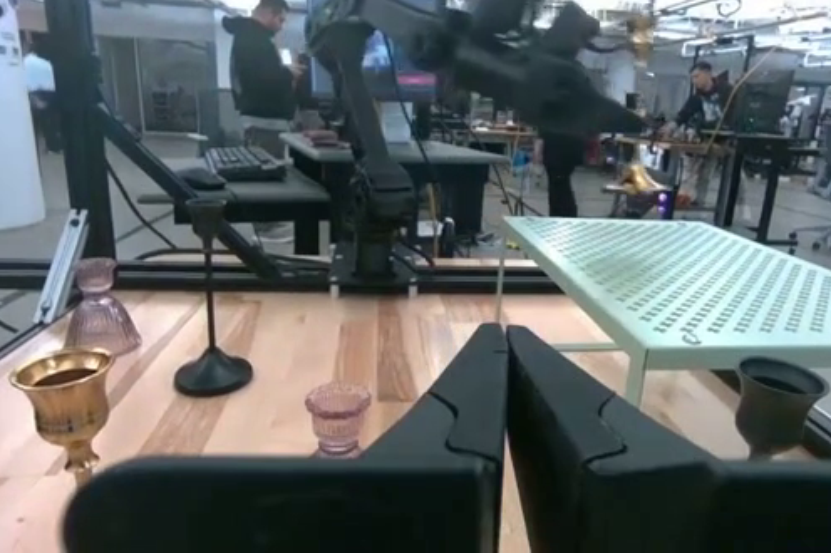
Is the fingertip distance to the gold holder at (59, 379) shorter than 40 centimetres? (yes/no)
Yes.
